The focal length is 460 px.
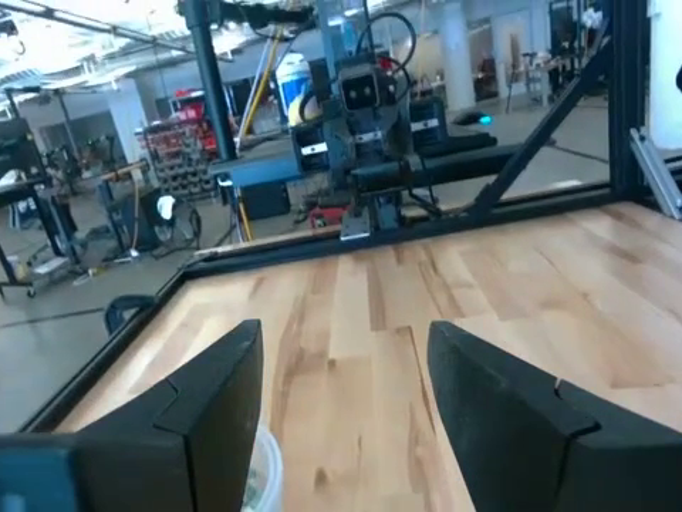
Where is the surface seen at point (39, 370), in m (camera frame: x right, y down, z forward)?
(-1.451, 0.550, 2.083)

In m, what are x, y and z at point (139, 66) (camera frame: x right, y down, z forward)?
(-1.774, -1.672, 3.922)

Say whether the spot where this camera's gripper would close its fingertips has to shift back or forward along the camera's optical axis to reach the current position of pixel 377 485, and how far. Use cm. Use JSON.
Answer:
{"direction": "forward", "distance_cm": 20.4}

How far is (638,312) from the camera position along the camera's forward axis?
0.440m

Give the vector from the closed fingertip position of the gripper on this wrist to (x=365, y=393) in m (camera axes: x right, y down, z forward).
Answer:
(0.019, 0.099, 0.291)

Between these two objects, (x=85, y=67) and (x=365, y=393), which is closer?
(x=365, y=393)

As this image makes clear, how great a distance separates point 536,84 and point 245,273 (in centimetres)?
325.8

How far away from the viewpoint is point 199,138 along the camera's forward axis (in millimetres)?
3797

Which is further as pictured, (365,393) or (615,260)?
(615,260)

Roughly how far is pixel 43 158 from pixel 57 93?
637 mm

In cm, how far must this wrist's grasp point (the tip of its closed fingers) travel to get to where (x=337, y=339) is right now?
38.0

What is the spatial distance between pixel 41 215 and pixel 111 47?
63.91 inches

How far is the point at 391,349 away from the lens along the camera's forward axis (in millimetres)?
453

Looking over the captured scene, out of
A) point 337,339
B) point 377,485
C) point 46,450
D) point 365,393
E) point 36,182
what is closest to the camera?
point 46,450

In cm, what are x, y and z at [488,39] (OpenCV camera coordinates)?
(97.8, -145.3, 316.7)

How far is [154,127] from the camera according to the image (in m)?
3.723

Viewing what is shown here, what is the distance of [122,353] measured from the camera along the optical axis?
0.542 metres

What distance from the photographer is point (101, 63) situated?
3878 millimetres

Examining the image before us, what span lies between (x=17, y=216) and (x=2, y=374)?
72.08 inches

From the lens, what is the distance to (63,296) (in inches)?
112.38

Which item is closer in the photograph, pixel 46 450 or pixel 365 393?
pixel 46 450

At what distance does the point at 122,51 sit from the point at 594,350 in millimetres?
4461

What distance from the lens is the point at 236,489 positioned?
8.1cm

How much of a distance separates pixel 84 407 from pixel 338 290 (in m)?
0.312

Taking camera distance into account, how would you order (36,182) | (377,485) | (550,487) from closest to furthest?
(550,487), (377,485), (36,182)

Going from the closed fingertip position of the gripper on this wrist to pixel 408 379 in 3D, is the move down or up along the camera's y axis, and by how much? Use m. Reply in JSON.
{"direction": "down", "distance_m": 0.088}

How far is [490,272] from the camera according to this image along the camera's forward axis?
556 millimetres
